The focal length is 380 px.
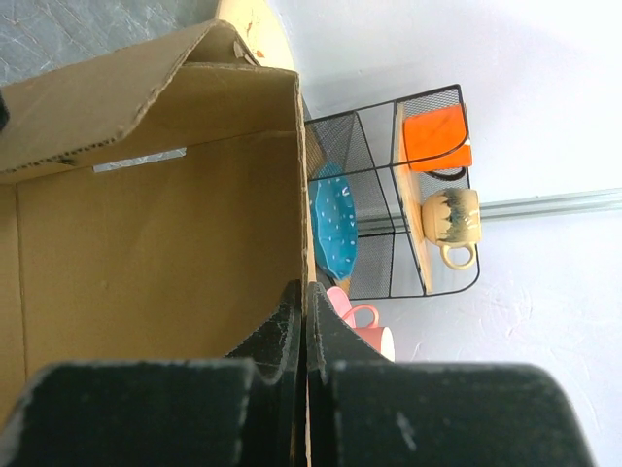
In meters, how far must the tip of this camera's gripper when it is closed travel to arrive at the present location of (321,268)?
0.470

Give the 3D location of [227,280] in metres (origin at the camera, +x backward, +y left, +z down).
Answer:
(-0.184, 0.039, 0.022)

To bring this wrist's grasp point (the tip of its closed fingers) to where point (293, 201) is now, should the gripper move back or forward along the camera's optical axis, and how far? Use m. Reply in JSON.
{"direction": "forward", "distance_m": 0.025}

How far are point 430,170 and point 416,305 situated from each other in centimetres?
27.6

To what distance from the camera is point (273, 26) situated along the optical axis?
50.9 centimetres

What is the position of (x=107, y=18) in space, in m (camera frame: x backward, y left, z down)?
(-0.292, 0.157, -0.167)

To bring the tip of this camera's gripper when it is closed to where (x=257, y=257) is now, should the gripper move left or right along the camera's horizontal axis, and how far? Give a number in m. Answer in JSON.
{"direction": "left", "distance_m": 0.023}

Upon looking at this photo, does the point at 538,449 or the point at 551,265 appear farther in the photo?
the point at 551,265

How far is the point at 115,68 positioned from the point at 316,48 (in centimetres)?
56.0

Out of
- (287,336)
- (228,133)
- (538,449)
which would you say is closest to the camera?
(538,449)

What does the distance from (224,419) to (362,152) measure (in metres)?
0.641

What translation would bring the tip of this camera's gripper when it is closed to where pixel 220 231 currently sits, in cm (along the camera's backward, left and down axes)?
(-3.7, 4.1, -2.2)

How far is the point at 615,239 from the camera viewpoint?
665mm

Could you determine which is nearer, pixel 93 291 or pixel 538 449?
pixel 538 449

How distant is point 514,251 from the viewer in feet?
2.354

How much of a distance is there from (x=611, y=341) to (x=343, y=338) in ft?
2.195

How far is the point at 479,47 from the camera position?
0.567 metres

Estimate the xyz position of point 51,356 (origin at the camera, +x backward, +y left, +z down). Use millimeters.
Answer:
(-212, 146, 69)

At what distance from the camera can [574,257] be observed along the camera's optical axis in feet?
2.197

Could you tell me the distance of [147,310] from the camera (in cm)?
19.3

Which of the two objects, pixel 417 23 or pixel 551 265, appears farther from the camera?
pixel 551 265

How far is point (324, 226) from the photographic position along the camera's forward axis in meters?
0.612

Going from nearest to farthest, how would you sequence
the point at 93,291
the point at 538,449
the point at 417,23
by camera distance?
the point at 538,449
the point at 93,291
the point at 417,23

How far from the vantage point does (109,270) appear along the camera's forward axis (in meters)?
0.199

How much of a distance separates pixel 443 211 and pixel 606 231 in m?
0.336

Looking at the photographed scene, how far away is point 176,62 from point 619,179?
84.4cm

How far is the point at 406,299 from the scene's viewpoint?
0.730 m
